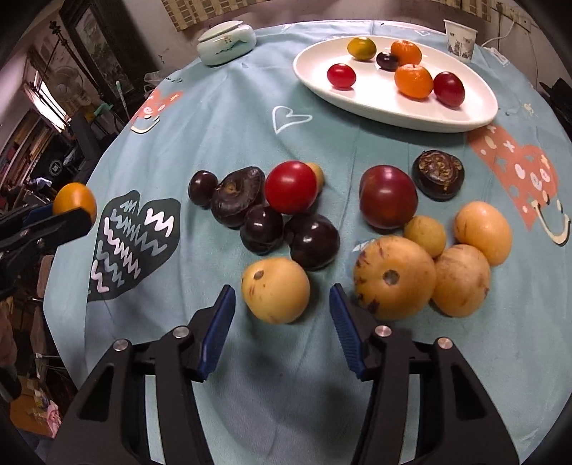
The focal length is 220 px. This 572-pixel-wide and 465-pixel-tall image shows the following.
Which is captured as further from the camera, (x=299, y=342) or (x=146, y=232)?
(x=146, y=232)

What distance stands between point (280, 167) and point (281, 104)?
14.0cm

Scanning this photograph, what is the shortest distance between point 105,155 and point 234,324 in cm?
42.9

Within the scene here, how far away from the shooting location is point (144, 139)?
277 mm

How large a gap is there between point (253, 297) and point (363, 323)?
0.055 meters

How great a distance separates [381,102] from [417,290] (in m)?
0.189

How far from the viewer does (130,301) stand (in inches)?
6.21

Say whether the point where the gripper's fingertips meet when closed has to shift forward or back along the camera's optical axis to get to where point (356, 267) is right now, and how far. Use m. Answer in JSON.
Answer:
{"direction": "back", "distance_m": 0.019}

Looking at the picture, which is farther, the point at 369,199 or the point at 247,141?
the point at 247,141

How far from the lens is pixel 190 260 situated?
159 mm

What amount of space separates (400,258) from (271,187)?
8.0cm

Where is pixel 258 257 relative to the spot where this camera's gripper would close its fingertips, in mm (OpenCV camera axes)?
(-18, -21, 19)

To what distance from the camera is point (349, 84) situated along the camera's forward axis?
19.0cm

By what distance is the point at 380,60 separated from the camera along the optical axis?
0.653 ft

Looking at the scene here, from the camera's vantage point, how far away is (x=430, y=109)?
0.532ft

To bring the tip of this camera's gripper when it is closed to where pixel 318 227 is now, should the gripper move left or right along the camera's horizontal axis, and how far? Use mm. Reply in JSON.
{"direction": "right", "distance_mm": 18}

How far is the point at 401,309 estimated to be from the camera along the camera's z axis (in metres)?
0.091

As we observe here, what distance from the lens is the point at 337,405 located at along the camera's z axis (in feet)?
0.309

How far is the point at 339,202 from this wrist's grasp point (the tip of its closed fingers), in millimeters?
73

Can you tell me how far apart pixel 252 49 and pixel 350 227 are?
47.5 centimetres

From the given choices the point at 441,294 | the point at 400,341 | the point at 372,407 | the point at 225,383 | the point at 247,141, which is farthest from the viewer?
the point at 247,141

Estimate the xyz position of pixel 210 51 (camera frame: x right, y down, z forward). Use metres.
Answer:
(-0.155, -0.384, 0.325)

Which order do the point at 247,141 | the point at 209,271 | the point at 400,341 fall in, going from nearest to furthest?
the point at 400,341
the point at 209,271
the point at 247,141

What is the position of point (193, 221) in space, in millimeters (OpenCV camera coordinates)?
(-76, -10, 176)

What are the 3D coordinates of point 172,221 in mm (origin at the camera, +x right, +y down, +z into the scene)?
(-101, -11, 183)

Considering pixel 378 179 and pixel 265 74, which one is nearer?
pixel 378 179

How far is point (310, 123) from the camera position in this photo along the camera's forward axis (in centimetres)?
19.1
